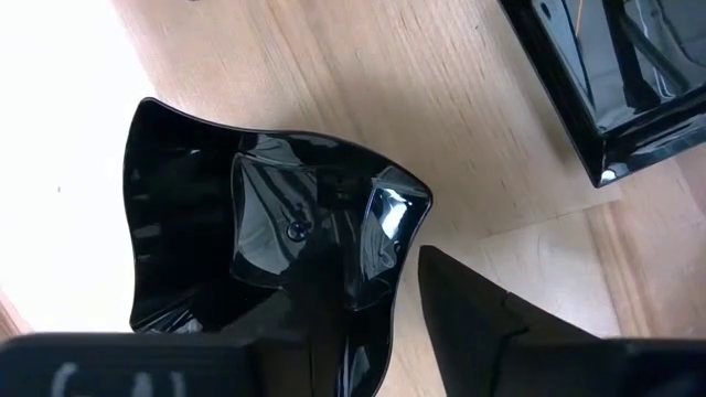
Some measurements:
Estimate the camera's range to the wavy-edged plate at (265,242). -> Around 12.2 centimeters.
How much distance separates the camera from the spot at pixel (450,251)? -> Looks like 12.5 centimeters.
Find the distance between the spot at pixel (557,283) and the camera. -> Close to 11.9 centimeters.
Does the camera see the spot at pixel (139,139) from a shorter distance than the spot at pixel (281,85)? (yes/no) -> yes
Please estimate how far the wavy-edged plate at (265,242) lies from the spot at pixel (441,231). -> Roughly 6.1 centimeters in a straight line.
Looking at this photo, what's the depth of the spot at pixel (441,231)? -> Maybe 12.3 centimeters.
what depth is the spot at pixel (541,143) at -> Close to 10.8 centimeters.
